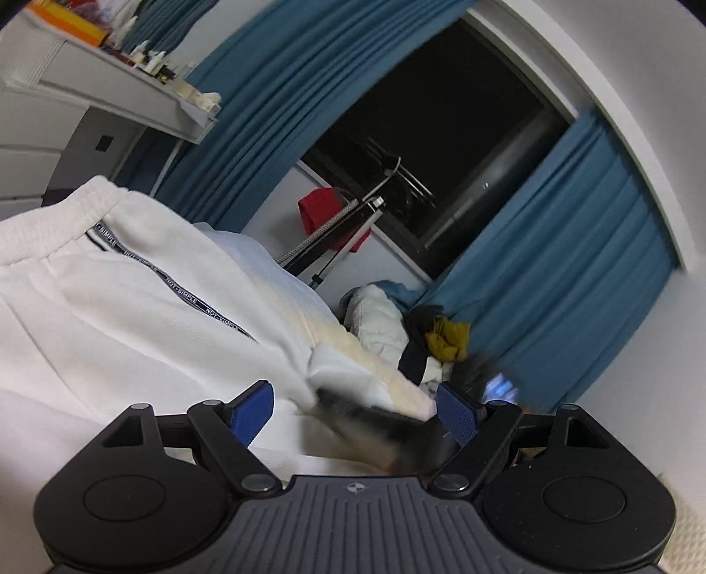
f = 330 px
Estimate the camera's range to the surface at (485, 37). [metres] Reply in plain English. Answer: 1.50m.
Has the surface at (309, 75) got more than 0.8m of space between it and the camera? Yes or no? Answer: Yes.
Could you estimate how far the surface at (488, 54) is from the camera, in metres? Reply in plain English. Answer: Looks like 1.56m.
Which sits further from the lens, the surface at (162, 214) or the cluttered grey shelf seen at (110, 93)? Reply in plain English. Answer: Looks like the cluttered grey shelf seen at (110, 93).
